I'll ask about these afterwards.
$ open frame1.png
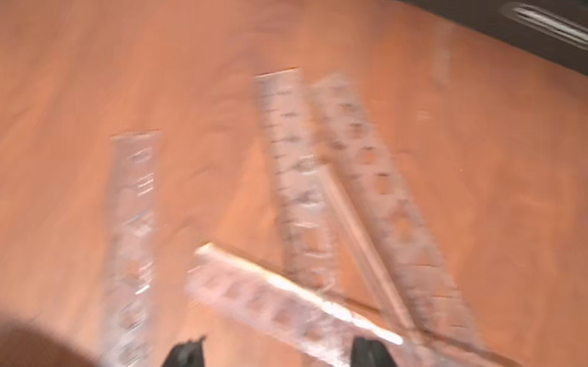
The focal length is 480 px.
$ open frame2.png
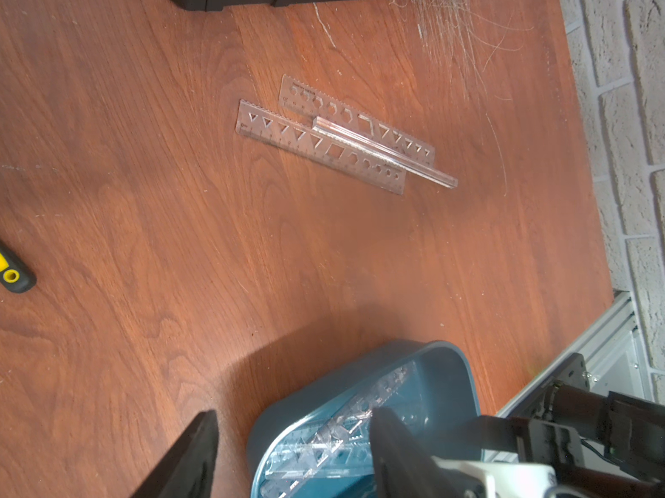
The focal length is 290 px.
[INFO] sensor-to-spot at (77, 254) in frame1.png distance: 12.5 inches
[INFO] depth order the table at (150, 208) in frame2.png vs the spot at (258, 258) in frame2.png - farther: the spot at (258, 258) in frame2.png
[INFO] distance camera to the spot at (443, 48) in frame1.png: 13.1 inches
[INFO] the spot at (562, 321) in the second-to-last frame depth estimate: 12.9 inches
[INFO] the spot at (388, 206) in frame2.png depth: 13.9 inches
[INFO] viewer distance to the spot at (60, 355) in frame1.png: 12.4 inches
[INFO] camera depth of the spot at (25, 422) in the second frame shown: 7.2 inches
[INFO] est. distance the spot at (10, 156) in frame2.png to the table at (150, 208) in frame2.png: 3.9 inches
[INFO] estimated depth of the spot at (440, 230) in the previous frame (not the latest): 12.9 inches
